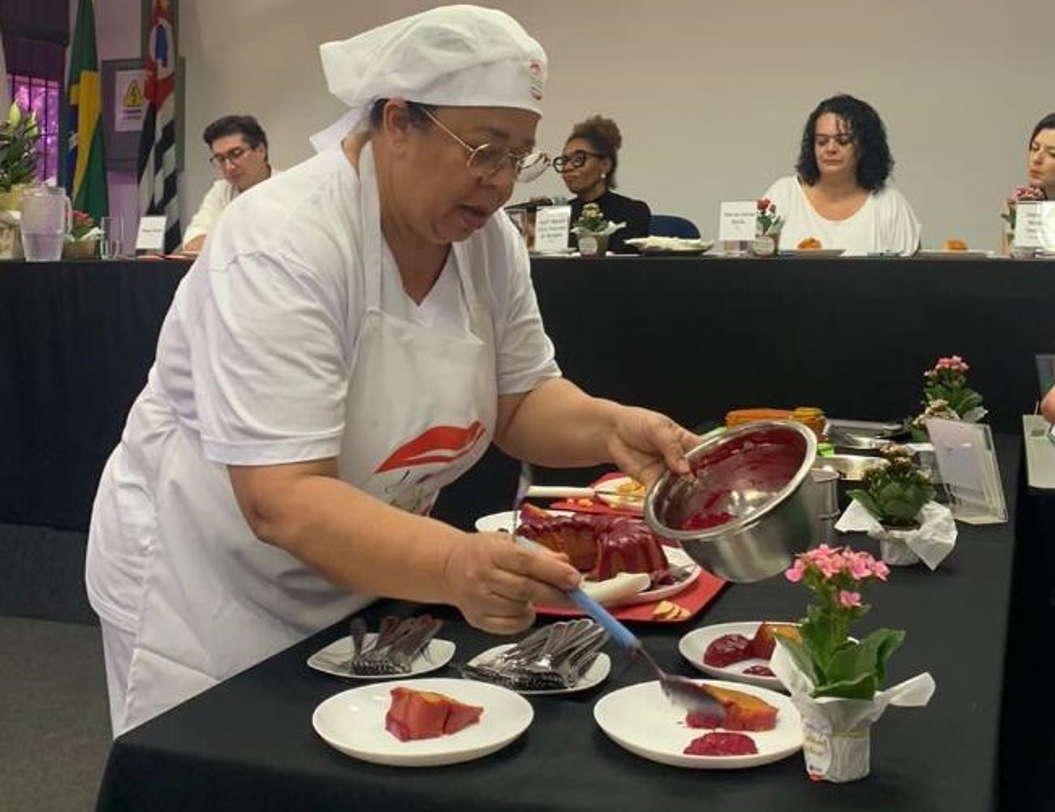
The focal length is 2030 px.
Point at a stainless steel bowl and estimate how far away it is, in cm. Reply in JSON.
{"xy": [741, 500], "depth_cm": 239.3}
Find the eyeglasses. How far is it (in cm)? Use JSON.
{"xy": [496, 158], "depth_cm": 235.2}
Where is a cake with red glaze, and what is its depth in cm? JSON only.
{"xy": [597, 542], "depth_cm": 265.9}
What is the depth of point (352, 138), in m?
2.47
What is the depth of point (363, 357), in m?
2.41
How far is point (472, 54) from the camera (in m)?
2.32
